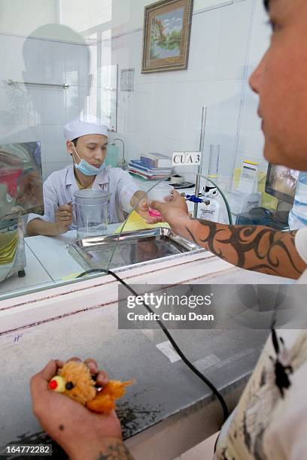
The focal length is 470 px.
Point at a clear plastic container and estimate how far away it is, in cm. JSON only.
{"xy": [91, 212], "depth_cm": 175.2}
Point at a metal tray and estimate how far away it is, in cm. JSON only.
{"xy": [129, 247], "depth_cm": 154.9}
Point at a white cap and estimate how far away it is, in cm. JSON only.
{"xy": [84, 128], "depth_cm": 235.6}
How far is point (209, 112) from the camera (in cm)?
252.9
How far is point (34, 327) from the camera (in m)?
1.133
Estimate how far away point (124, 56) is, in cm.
289.2
